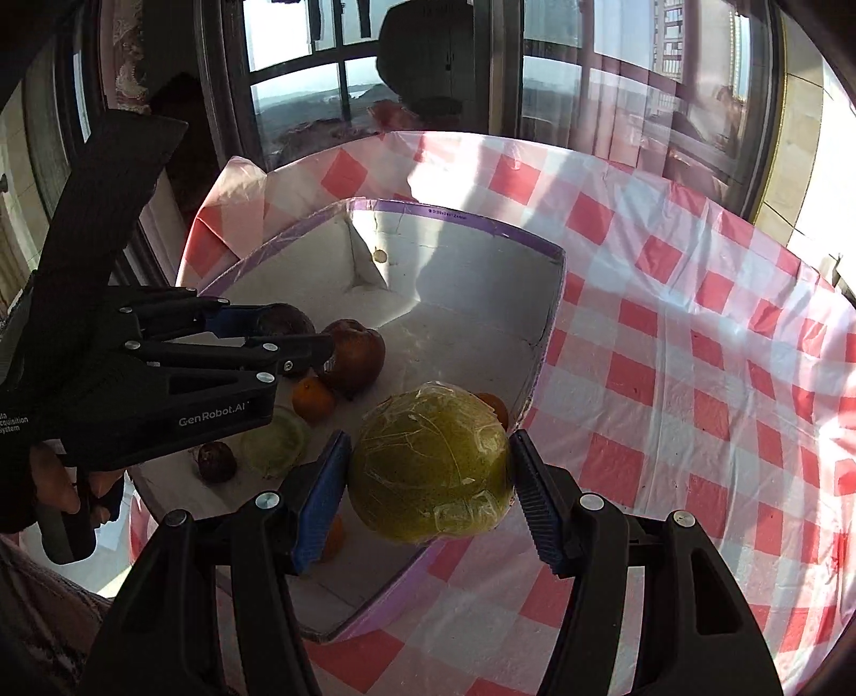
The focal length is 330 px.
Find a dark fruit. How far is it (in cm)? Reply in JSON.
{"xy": [354, 365], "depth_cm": 26.3}
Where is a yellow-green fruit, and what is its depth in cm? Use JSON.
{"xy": [429, 472], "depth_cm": 9.3}
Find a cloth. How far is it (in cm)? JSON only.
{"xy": [696, 383], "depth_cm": 28.8}
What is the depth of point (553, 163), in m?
0.341
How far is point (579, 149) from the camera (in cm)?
52.1
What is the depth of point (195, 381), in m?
0.092
